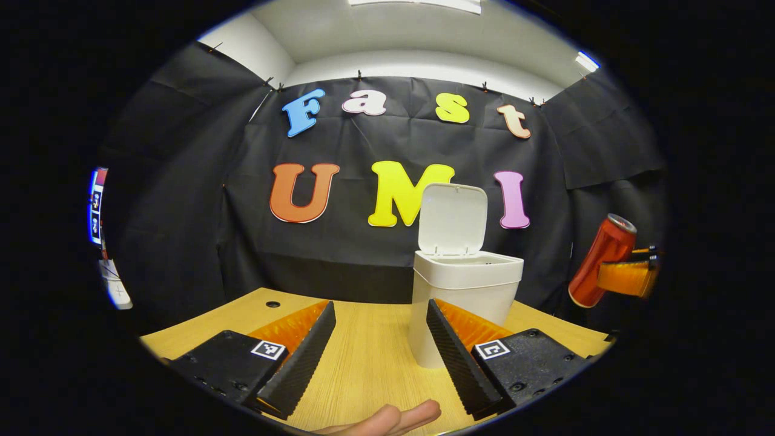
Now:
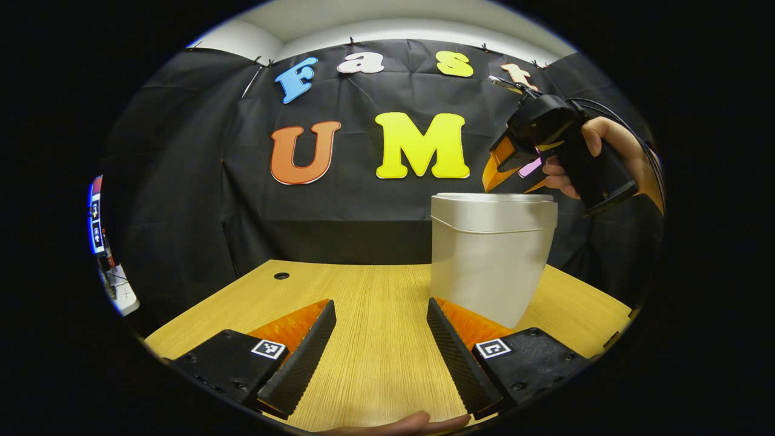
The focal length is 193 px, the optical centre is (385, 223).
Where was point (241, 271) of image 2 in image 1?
[232, 296]
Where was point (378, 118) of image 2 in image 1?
[374, 166]
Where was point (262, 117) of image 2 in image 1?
[266, 147]
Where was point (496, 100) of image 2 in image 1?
[487, 148]
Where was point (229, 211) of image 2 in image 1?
[226, 237]
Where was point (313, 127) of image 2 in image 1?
[314, 167]
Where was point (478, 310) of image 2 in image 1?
hidden
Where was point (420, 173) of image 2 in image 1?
[408, 223]
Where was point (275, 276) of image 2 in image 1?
[266, 304]
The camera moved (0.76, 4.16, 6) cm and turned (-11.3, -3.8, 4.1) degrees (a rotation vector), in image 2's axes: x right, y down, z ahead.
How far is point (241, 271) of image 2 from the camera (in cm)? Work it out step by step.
Match in image 1: (232, 296)
Lens distortion: too large to triangulate
Estimated depth: about 65.2 cm
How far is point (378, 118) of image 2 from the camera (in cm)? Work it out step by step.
Match in image 1: (374, 166)
Lens distortion: too large to triangulate
Estimated depth: about 62.7 cm
